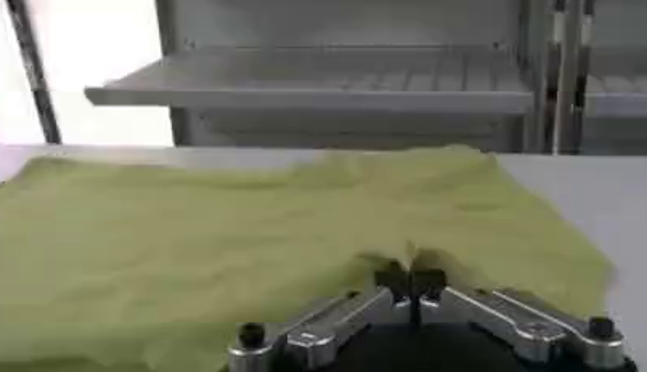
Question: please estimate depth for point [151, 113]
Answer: approximately 73.5 in

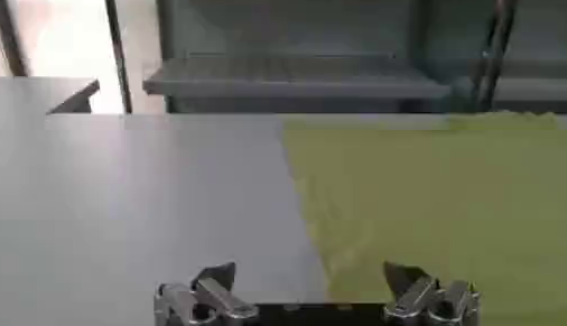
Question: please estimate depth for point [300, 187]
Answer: approximately 15.7 in

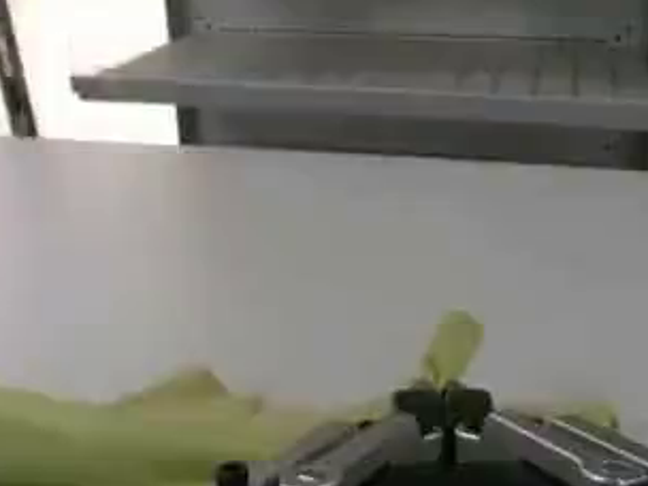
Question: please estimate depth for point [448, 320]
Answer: approximately 13.1 in

